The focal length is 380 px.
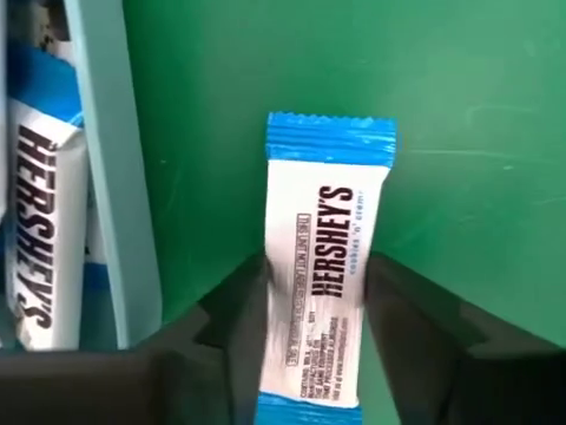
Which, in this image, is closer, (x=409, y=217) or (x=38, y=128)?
(x=38, y=128)

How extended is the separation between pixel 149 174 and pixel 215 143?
22 mm

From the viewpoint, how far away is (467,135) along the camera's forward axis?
0.104 meters

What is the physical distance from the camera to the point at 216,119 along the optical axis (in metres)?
0.108

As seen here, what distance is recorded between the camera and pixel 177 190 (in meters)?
0.113

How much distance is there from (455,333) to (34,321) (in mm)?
90

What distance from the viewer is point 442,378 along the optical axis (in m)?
0.066

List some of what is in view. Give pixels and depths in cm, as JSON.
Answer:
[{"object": "teal tray", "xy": [112, 177], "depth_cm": 8.1}, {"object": "blue-and-white wrapped candy", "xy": [324, 272], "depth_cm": 10.3}]

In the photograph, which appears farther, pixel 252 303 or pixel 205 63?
pixel 205 63

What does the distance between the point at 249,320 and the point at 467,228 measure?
0.229ft

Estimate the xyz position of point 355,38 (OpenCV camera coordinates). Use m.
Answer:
(0.019, -0.046, 0.101)

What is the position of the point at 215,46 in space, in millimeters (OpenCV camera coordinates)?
(-19, -45, 104)

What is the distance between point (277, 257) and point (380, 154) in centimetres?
3.8

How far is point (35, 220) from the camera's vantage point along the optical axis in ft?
0.267

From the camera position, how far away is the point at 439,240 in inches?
4.36

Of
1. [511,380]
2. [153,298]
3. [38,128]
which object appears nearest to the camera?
[511,380]

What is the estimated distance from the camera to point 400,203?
109mm

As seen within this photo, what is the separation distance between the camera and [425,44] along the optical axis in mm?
100
